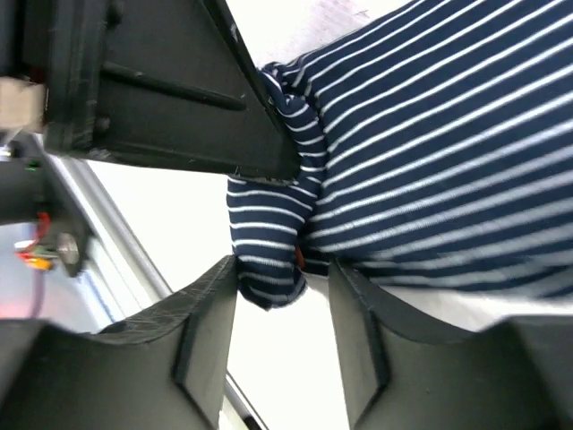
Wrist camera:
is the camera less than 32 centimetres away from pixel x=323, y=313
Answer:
yes
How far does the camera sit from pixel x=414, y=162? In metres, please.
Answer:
0.119 metres
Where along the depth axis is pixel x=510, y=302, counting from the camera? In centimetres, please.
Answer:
11.7 centimetres
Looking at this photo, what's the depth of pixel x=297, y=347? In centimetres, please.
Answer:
17.9 centimetres
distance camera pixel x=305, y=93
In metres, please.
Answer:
0.143 metres
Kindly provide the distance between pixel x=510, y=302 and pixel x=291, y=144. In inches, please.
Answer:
3.8 inches
